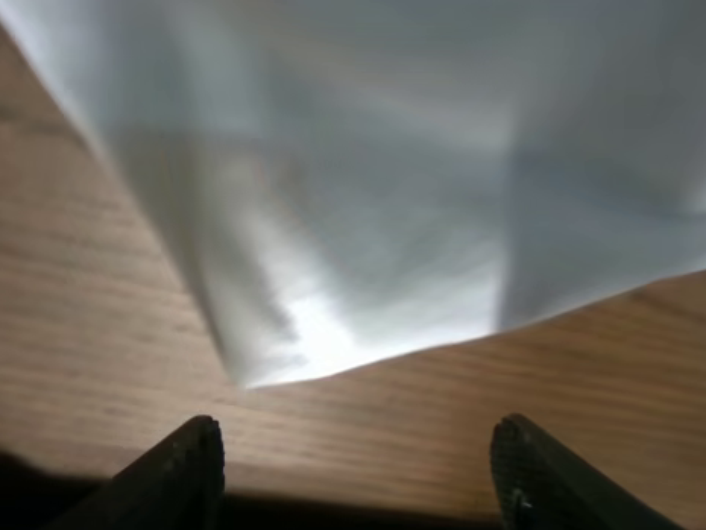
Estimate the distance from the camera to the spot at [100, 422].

5.5 inches

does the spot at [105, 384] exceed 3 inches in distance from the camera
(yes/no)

yes

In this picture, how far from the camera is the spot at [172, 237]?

4.3 inches

